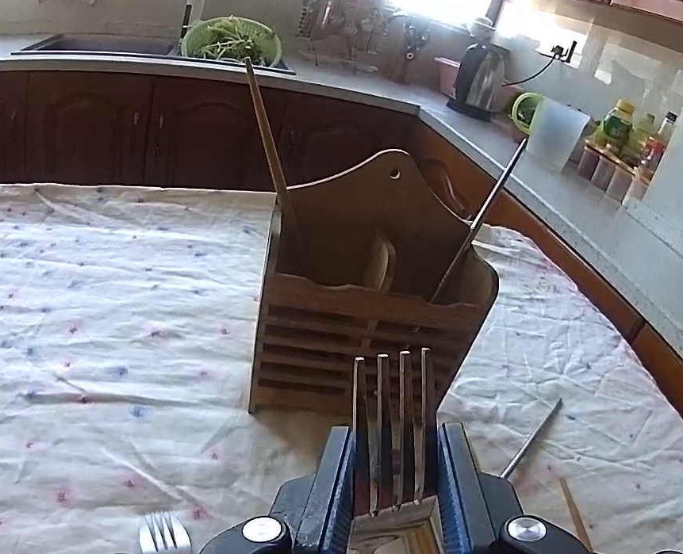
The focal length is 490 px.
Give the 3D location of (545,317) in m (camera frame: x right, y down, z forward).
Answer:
(0.249, 0.047, 0.563)

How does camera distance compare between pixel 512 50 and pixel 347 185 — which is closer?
pixel 347 185

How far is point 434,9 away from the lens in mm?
1823

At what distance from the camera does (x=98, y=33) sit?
141.3cm

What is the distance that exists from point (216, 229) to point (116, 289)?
0.496 feet

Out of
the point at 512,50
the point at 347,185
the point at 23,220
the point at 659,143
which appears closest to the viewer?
the point at 347,185

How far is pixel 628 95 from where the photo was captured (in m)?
1.212

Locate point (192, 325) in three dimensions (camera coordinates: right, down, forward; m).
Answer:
(-0.128, 0.039, 0.403)

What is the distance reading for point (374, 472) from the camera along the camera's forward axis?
0.110m

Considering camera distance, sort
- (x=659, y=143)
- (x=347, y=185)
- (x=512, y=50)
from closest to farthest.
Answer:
(x=347, y=185) < (x=659, y=143) < (x=512, y=50)

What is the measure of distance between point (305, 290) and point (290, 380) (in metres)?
0.075

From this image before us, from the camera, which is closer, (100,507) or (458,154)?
(100,507)

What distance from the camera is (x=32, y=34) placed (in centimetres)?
130.0

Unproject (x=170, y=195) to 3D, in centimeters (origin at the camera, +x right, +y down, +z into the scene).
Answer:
(-20.4, -9.9, 55.5)

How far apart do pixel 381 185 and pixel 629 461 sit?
1.097ft

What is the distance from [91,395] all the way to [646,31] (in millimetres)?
1470

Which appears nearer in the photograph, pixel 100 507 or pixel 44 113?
pixel 100 507

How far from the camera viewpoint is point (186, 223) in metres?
0.535

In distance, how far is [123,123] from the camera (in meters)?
1.144

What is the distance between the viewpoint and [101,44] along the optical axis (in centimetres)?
132.0

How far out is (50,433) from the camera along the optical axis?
274 mm

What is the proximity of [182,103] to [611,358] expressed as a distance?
111.7cm

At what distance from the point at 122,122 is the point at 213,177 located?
0.988 feet
